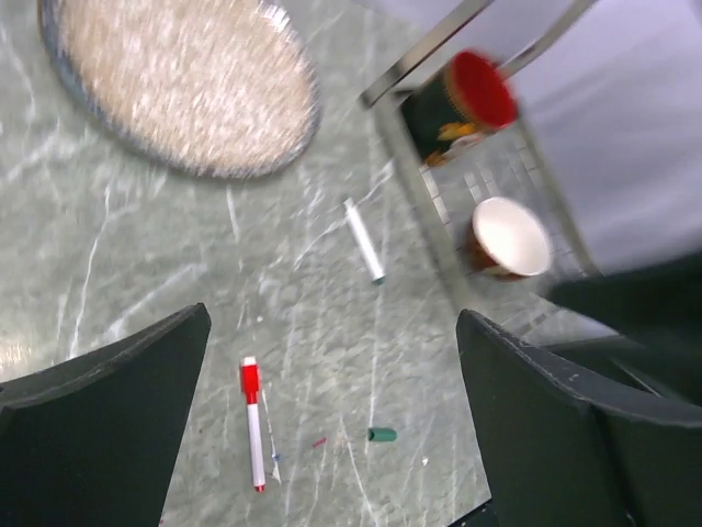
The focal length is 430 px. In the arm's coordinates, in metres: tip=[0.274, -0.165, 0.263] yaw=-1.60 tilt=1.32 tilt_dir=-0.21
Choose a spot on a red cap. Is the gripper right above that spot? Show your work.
Red cap: pixel (249, 370)
Where the gripper would land: (159, 382)
Error right in the image ≈ 0.070 m
Error up in the image ≈ 0.015 m
Image right, in the arm's axes = (cos(yaw), sin(yaw)) = (cos(-1.60), sin(-1.60)) = (-0.029, -1.000)
Image up, in the arm's axes = (-sin(yaw), cos(yaw)) = (1.000, -0.029)
Move = error right × image right + error up × image up = 0.070 × (-0.029, -1.000) + 0.015 × (1.000, -0.029) = (0.013, -0.070) m
New position = tip + move = (0.274, -0.165) + (0.013, -0.070) = (0.287, -0.235) m
Length of the move = √(0.013² + (-0.070)²) = 0.071 m
Lined up (within 0.02 m)? 0.071 ≥ 0.02, so no
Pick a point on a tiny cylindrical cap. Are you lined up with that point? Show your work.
Tiny cylindrical cap: pixel (376, 434)
Where the gripper would land: (159, 382)
Error right in the image ≈ 0.215 m
Error up in the image ≈ -0.035 m
Image right, in the arm's axes = (cos(yaw), sin(yaw)) = (cos(-1.60), sin(-1.60)) = (-0.029, -1.000)
Image up, in the arm's axes = (-sin(yaw), cos(yaw)) = (1.000, -0.029)
Move = error right × image right + error up × image up = 0.215 × (-0.029, -1.000) + (-0.035) × (1.000, -0.029) = (-0.041, -0.214) m
New position = tip + move = (0.274, -0.165) + (-0.041, -0.214) = (0.233, -0.379) m
Length of the move = √((-0.041)² + (-0.214)²) = 0.218 m
Lined up (within 0.02 m)? 0.218 ≥ 0.02, so no
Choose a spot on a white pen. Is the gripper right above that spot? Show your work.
White pen: pixel (357, 224)
Where the gripper would land: (159, 382)
Error right in the image ≈ 0.185 m
Error up in the image ≈ 0.194 m
Image right, in the arm's axes = (cos(yaw), sin(yaw)) = (cos(-1.60), sin(-1.60)) = (-0.029, -1.000)
Image up, in the arm's axes = (-sin(yaw), cos(yaw)) = (1.000, -0.029)
Move = error right × image right + error up × image up = 0.185 × (-0.029, -1.000) + 0.194 × (1.000, -0.029) = (0.189, -0.191) m
New position = tip + move = (0.274, -0.165) + (0.189, -0.191) = (0.463, -0.356) m
Length of the move = √(0.189² + (-0.191)²) = 0.269 m
Lined up (within 0.02 m)? 0.269 ≥ 0.02, so no
